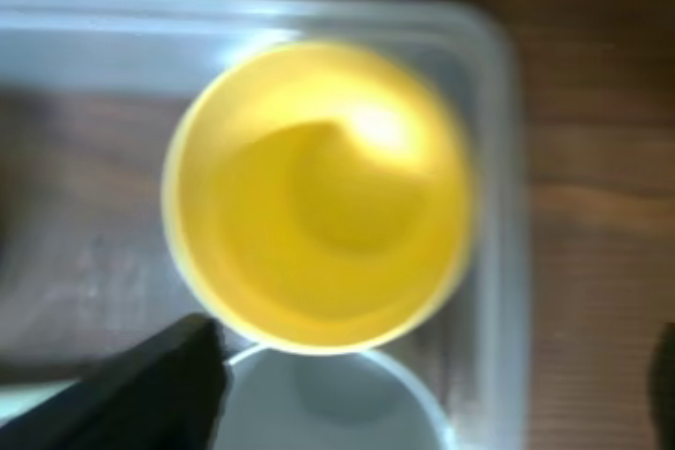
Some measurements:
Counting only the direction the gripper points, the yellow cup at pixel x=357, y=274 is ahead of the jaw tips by 0.068 metres.
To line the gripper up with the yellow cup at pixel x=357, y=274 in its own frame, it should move 0.020 metres to the left and 0.032 metres down.
